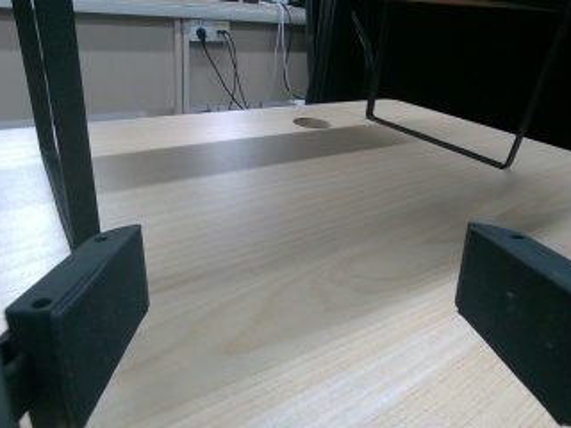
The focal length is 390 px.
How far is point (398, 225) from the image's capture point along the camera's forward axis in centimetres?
34.3

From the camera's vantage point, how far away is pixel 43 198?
0.315m

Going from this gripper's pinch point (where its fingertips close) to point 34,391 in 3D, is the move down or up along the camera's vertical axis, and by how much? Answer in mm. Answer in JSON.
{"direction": "down", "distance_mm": 22}

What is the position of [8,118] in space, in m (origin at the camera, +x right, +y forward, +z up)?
(-0.810, 1.094, 0.279)

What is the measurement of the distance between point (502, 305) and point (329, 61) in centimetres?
161.9

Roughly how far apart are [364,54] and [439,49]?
44.0 centimetres

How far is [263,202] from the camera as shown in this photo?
1.167 feet

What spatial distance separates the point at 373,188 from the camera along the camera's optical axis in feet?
1.353

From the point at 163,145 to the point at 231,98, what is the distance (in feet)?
3.762

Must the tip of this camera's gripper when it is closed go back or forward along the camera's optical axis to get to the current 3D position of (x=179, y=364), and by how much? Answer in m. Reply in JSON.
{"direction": "forward", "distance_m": 0.074}

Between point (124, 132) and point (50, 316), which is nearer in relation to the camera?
point (50, 316)

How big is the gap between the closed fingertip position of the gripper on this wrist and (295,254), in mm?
174

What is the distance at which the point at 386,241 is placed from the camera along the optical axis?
317mm

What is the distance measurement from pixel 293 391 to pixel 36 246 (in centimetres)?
19.9

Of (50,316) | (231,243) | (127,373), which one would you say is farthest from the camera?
(231,243)

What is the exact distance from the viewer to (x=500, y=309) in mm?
90

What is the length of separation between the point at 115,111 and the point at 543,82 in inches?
47.24

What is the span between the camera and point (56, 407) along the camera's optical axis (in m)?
0.064

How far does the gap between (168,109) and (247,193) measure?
114.6 centimetres

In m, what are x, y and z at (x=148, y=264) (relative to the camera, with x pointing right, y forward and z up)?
(-0.092, 0.256, -0.034)

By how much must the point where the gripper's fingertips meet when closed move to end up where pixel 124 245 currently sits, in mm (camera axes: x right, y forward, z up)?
(-41, -29, 1)

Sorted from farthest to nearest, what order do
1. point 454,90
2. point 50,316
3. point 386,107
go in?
point 454,90 > point 386,107 > point 50,316

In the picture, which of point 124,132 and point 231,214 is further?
point 124,132

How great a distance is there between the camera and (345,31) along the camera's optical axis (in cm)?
153.8

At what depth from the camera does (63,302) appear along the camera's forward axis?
6.3 cm

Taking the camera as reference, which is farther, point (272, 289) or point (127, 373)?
point (272, 289)

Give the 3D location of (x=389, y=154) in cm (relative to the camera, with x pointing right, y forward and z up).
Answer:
(13.8, 52.0, 7.9)
